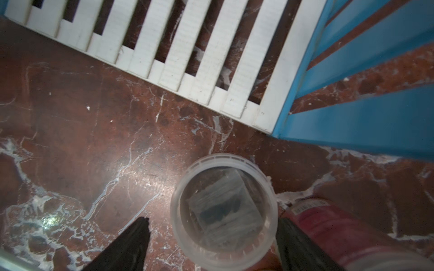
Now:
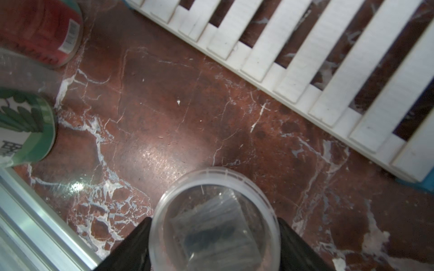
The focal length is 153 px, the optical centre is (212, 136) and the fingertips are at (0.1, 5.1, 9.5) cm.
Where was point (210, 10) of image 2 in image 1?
[91, 21]
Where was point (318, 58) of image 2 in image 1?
[185, 51]
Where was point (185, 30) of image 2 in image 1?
[72, 42]
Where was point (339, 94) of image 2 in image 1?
[206, 78]
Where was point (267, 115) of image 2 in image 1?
[166, 104]
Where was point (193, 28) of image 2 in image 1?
[79, 39]
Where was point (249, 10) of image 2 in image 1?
[124, 18]
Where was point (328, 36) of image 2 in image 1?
[189, 32]
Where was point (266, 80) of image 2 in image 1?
[151, 75]
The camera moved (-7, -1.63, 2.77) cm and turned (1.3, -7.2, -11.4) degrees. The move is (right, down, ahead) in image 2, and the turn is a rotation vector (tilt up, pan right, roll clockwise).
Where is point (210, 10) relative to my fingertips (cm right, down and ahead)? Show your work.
Same point in image 1: (91, 21)
Lens distortion: small
Without the rotation = (91, 21) rotated by (-1.3, 7.2, 11.4) degrees = (143, 17)
Disparity in x = 143 - 210 = -67 px
Pixels from centre = 143 - 212 = -69 px
Depth = (focal length * move right - pixels from centre * move ahead) / disparity = (153 * (-7) - (-69) * 2.77) / (-67) = (-1071 - (-191.13)) / (-67) = -879.87 / (-67) = 13.1 cm
Right of the camera ~ -0.1 cm
Down from the camera ~ -10.1 cm
Offset = (right, down, depth) - fingertips = (-0.1, -10.1, 13.1) - (0.1, 5.1, 9.5) = (-0.2, -15.2, 3.6) cm
Between the fingers? no
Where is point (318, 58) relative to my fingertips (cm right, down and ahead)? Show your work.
Same point in image 1: (185, 51)
Lens distortion: small
Without the rotation = (185, 51) rotated by (-1.3, 7.2, 11.4) degrees = (221, 54)
Disparity in x = 221 - 318 = -97 px
Pixels from centre = 221 - 212 = 9 px
Depth = (focal length * move right - pixels from centre * move ahead) / disparity = (153 * (-7) - 9 * 2.77) / (-97) = (-1071 - 24.93) / (-97) = -1095.93 / (-97) = 11.3 cm
Right of the camera ~ 7.9 cm
Down from the camera ~ -5.4 cm
Offset = (right, down, depth) - fingertips = (7.9, -5.4, 11.3) - (0.1, 5.1, 9.5) = (7.8, -10.5, 1.8) cm
Between the fingers? no
